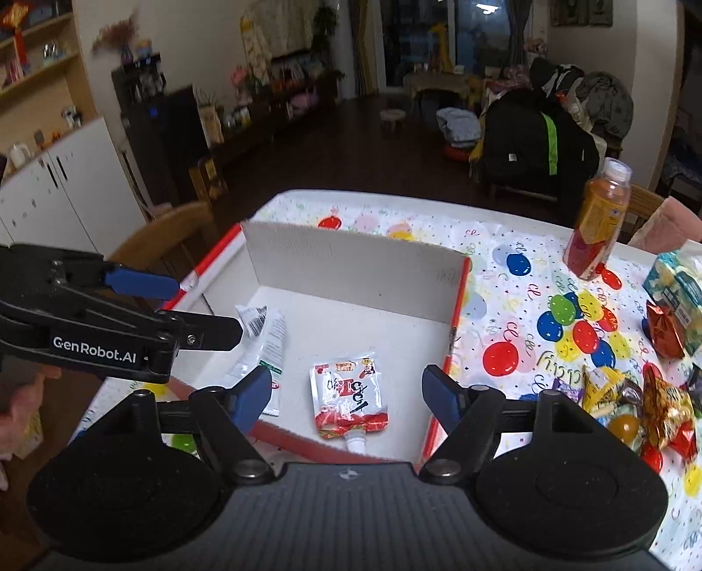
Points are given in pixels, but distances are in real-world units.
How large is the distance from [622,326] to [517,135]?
1514 mm

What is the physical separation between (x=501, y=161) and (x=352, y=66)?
3.400 meters

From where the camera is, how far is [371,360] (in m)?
0.317

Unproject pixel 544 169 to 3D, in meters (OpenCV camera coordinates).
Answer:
(1.098, -0.686, 1.496)

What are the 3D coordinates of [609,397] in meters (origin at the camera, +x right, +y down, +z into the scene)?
(0.293, 0.116, 0.266)

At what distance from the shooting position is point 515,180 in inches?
64.10

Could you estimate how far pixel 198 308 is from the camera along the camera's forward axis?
34.5cm

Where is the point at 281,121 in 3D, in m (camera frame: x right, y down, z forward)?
(-0.658, -1.721, 2.948)

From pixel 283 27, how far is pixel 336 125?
136.6 centimetres

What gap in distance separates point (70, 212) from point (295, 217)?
1.587 metres

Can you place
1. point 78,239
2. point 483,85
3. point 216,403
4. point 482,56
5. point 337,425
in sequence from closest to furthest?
point 216,403
point 337,425
point 78,239
point 483,85
point 482,56

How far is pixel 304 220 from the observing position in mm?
576

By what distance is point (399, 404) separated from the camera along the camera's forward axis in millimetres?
322

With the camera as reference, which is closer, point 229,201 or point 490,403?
point 490,403

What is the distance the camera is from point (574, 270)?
16.26 inches

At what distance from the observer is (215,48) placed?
2145 mm

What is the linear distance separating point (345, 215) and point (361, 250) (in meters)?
0.232

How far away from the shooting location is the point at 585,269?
1.293 feet

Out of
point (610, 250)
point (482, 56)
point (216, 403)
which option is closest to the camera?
point (216, 403)

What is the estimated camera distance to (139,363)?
0.360ft

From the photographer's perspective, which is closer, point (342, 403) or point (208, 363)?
point (342, 403)

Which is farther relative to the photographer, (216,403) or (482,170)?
(482,170)

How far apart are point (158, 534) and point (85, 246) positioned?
2025mm
